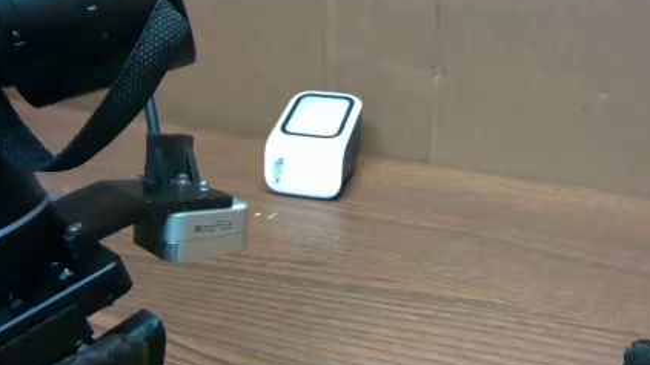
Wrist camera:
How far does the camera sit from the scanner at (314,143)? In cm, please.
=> 55.2 cm or so.
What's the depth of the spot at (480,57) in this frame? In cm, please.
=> The depth is 57.3 cm.
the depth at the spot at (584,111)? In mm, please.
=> Approximately 543 mm.
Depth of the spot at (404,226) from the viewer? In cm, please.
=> Its depth is about 50.9 cm.
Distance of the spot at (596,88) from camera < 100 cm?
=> Yes
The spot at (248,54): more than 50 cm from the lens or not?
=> Yes
